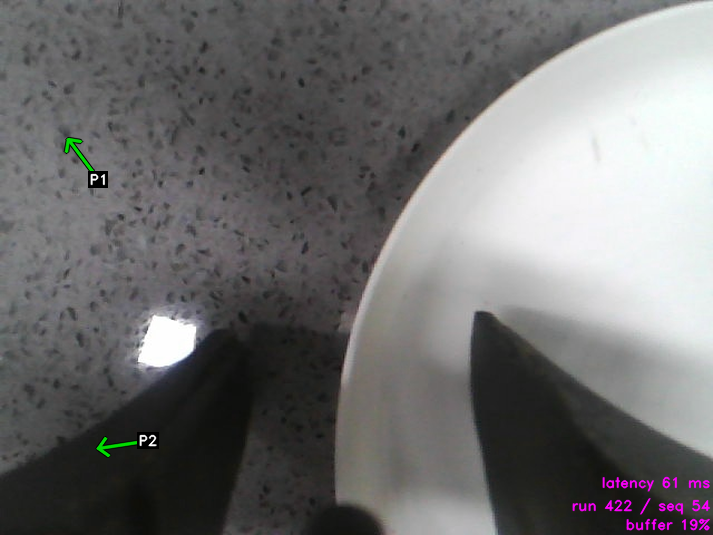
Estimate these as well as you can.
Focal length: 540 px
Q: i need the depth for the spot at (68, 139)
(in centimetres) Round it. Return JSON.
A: {"estimate_cm": 13}
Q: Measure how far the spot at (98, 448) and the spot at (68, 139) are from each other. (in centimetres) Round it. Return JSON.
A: {"estimate_cm": 8}
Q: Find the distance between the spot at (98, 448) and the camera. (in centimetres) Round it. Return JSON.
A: {"estimate_cm": 7}
